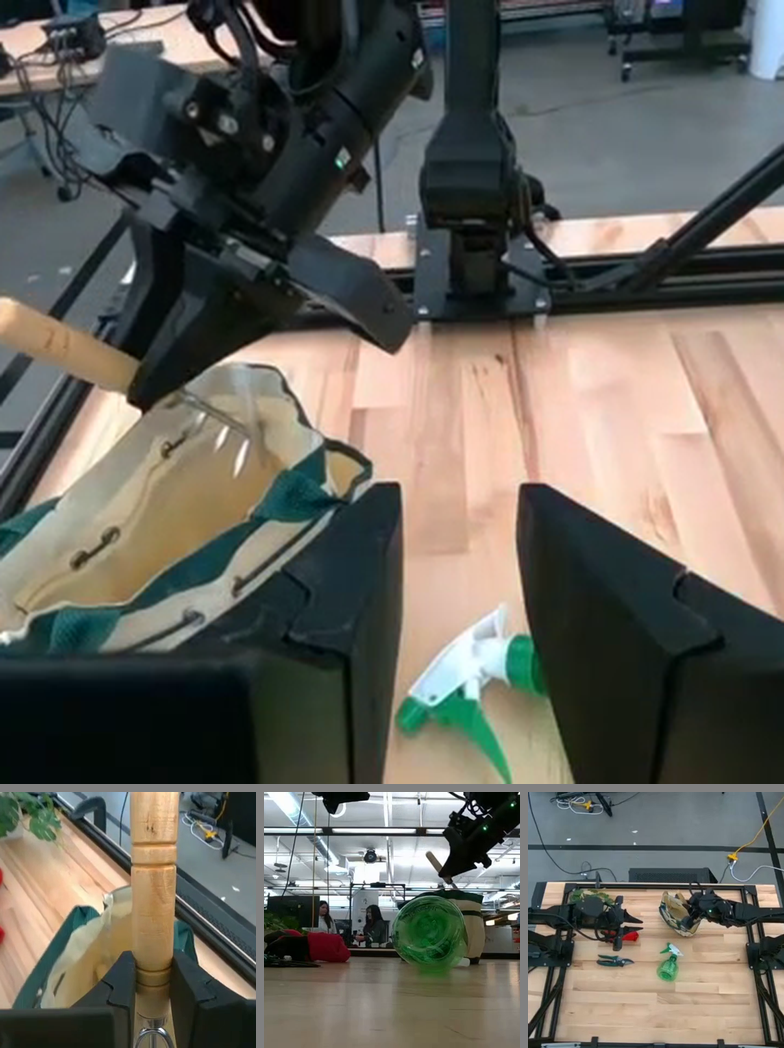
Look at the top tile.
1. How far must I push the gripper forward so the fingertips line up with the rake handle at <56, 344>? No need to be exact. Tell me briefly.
Something like 16cm.
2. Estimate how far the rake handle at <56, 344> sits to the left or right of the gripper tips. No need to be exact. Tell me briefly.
Looks like 14cm to the left.
